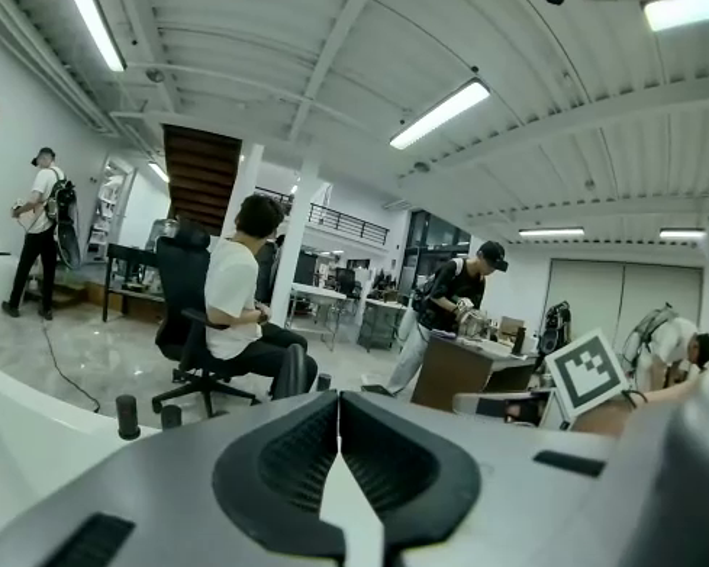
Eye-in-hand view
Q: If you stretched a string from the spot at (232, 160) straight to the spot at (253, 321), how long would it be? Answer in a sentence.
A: distance from the spot at (232, 160) to the spot at (253, 321) is roughly 3.45 m
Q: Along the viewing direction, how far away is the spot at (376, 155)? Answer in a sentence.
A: The spot at (376, 155) sits 3.05 m from the camera.
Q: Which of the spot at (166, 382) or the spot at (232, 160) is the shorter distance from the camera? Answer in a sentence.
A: Of the two, the spot at (166, 382) and the spot at (232, 160), the one nearest the camera is the spot at (166, 382).
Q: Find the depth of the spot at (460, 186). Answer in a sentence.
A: The z-distance from the camera to the spot at (460, 186) is 3.36 m.
